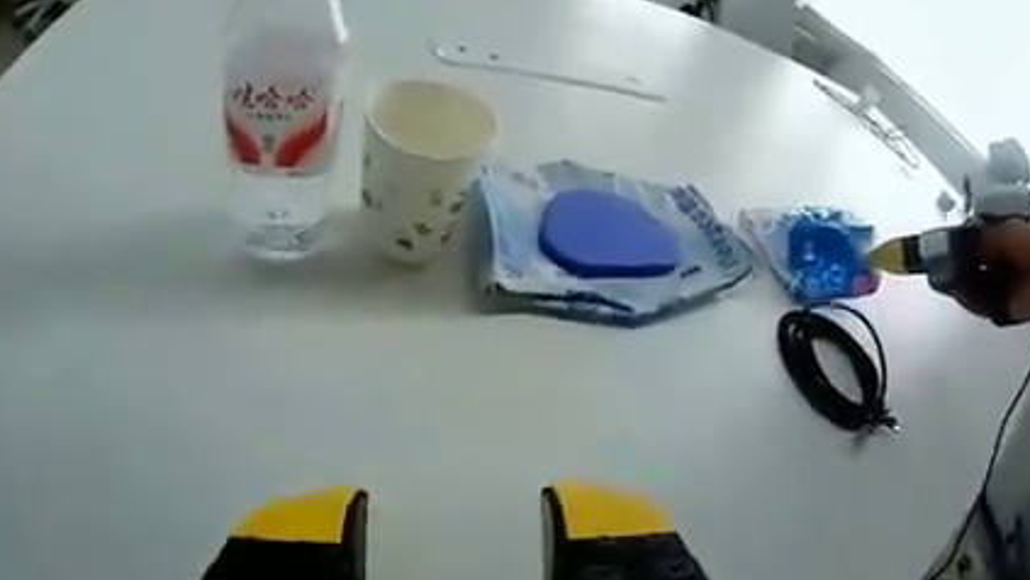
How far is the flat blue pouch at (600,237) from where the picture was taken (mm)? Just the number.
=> 318
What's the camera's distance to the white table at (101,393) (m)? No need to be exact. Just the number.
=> 0.18
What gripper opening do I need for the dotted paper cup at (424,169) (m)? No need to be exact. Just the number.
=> 0.05
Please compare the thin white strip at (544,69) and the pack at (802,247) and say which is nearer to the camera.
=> pack
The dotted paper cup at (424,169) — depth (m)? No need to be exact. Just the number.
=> 0.22
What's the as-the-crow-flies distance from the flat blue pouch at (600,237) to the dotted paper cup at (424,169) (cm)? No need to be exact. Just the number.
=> 14
